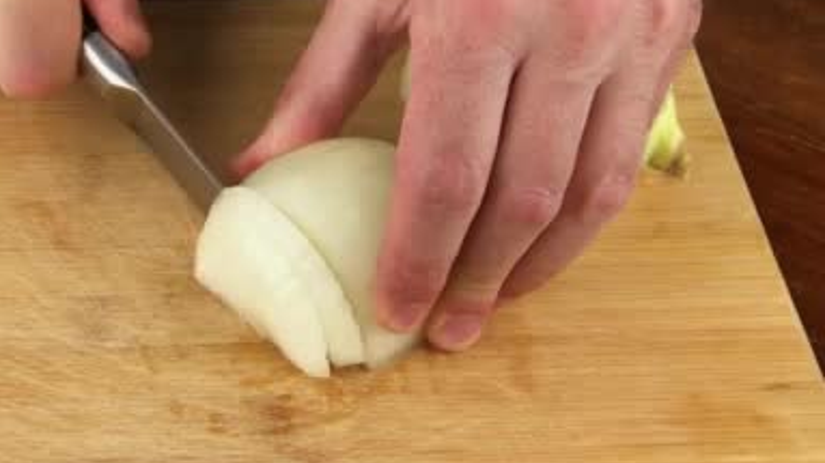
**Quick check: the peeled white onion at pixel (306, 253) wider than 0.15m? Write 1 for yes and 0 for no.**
0

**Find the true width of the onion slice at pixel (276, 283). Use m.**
0.031

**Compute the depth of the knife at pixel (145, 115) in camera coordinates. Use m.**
0.627

